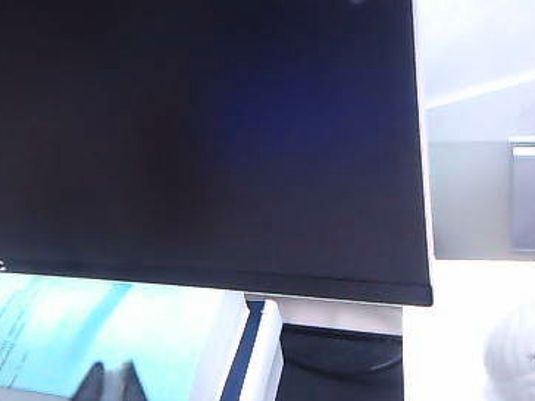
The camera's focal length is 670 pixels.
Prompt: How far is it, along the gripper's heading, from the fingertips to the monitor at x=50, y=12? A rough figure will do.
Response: 22 centimeters

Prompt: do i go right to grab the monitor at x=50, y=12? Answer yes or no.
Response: no

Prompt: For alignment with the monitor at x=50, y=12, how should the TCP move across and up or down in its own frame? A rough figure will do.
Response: left by 5 centimeters / down by 4 centimeters

